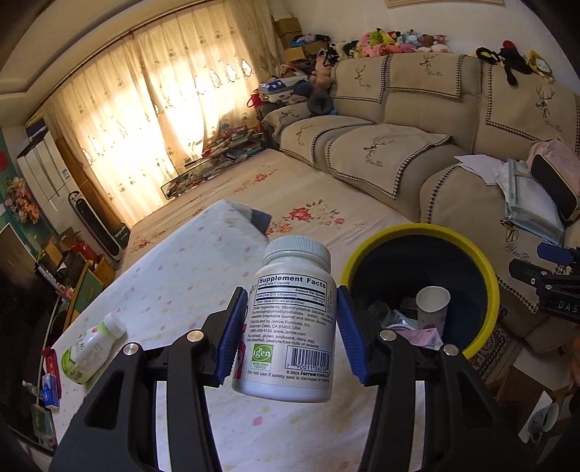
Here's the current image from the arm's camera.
Q: Camera distance of the floral-sheeted bed at column 290, row 203 in inches? Round it.
A: 53
Q: Identify whichever of the surface at column 348, row 211 and the white plastic supplement bottle at column 294, row 323 lies farther from the camera.
A: surface at column 348, row 211
Q: So how far away from us is the beige sofa at column 417, row 120 in this picture in inches? Round it.
A: 43
Q: Need depth of the surface at column 262, row 94 from the camera. Give it in inches. Round it.
A: 77
Q: For this image, determine the depth of the pale dotted cloth at column 174, row 291. Give it in inches. Round it.
A: 12
Q: Compared to the surface at column 322, row 265, how much farther from the lens is the surface at column 352, row 227 in inches? Round it.
A: 36
